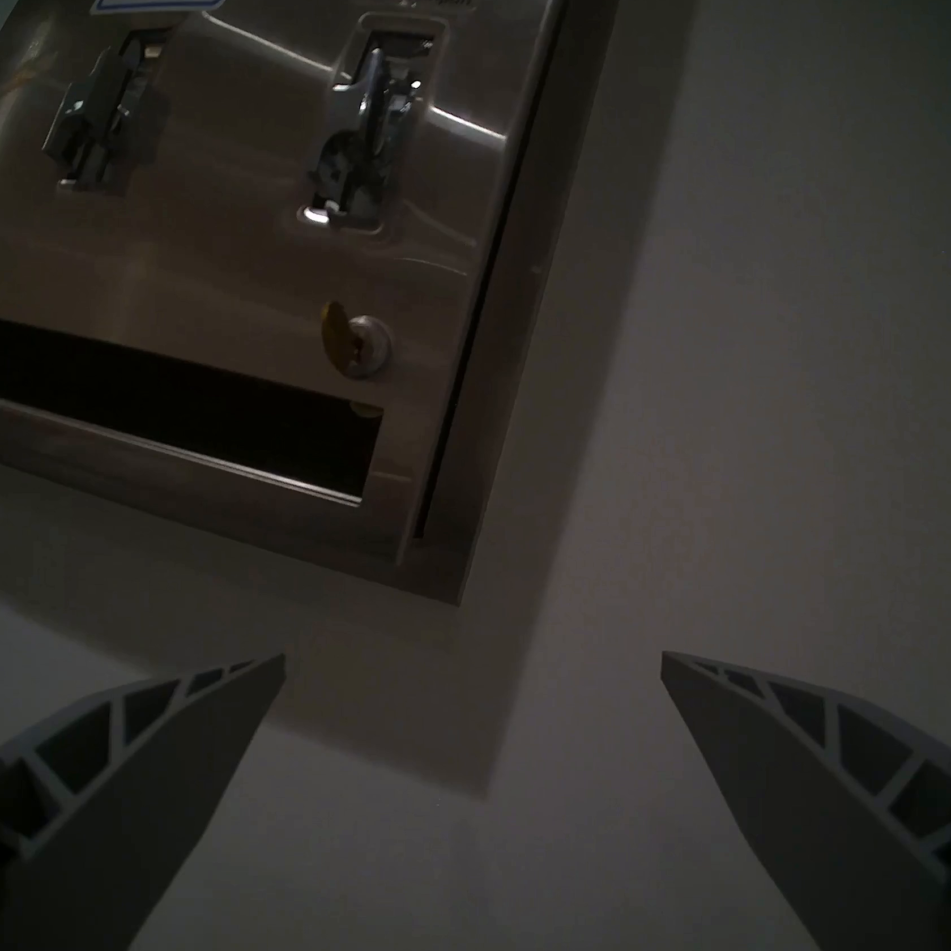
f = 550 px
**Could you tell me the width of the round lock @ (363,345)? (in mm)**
roughly 27 mm

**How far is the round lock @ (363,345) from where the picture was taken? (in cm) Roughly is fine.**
It's roughly 20 cm from the lens.

